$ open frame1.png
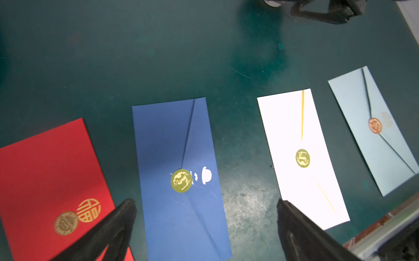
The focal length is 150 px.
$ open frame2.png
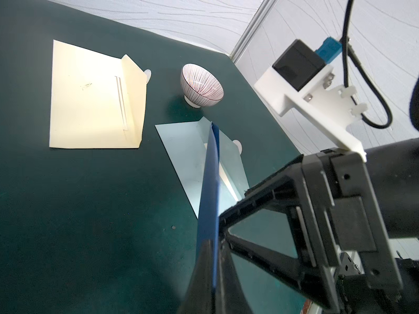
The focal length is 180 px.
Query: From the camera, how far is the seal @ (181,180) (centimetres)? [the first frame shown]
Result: It's 21 cm away.
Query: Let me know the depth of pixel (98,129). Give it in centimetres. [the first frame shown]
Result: The camera is 20 cm from pixel (98,129).
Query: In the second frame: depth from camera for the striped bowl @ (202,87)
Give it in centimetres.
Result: 45 cm.
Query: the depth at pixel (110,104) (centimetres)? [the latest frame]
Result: Approximately 31 cm.
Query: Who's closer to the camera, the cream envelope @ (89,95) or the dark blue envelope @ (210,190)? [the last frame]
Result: The dark blue envelope sits closer.
